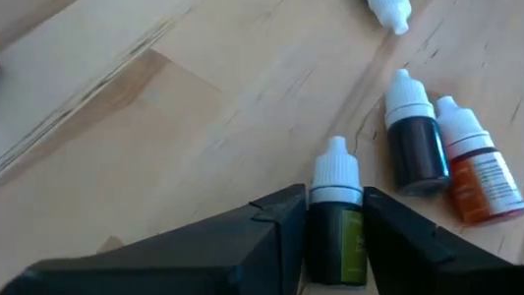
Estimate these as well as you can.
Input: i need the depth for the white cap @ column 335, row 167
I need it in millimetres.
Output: 95
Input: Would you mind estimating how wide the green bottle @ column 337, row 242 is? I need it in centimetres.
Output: 1.5
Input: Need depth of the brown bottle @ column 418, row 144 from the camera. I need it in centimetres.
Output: 10.1
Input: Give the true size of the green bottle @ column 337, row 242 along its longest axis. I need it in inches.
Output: 1.8
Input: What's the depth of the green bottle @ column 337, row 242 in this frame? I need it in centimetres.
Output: 8.6
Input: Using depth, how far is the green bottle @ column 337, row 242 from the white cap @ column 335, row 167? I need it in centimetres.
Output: 2.2
